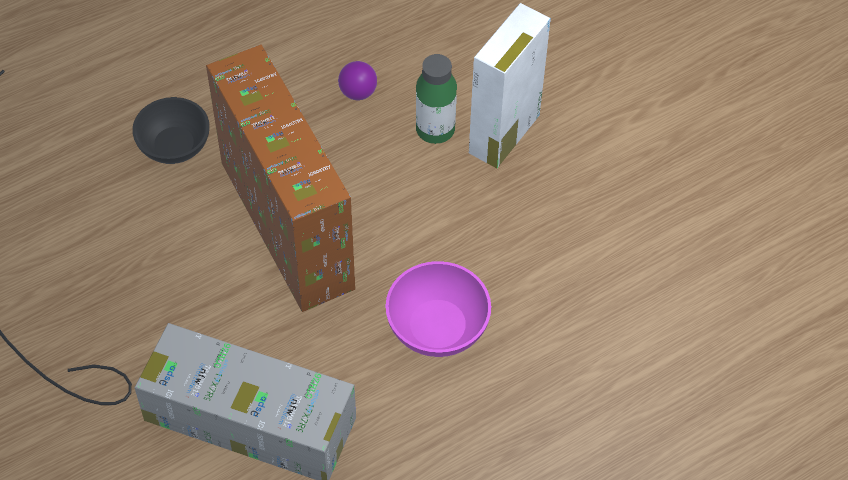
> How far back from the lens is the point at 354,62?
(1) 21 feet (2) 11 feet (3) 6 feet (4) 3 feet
(3)
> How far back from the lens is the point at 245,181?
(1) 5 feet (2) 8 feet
(1)
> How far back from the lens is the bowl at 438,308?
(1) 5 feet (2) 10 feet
(1)
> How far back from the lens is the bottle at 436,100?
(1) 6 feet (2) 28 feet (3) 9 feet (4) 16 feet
(1)
